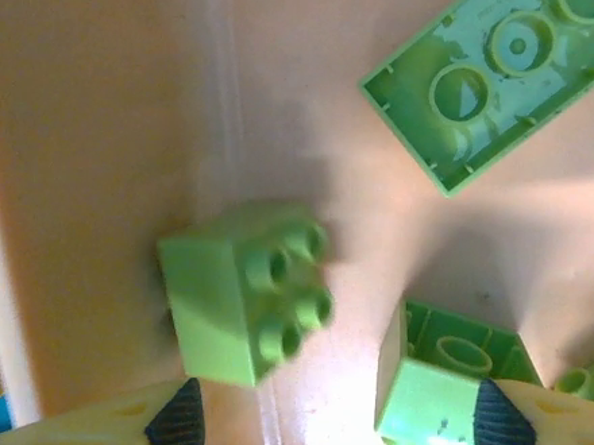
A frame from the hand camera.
Judging by the wrist camera, the tool tip reaches alignment with the long green brick at pixel (533,50) by moving up.
To point right at the small green square brick at pixel (245,306), I need to shift 18 mm to the left and 9 mm up.
Moving straight along its axis, the tool tip reaches the level of the long green brick at pixel (533,50) after 47 mm.
To reach the long green brick at pixel (533,50), the hand has to go right.
Projected onto the approach axis, the distance from the fingertips to the small green square brick at pixel (245,306) comes to 17 mm.
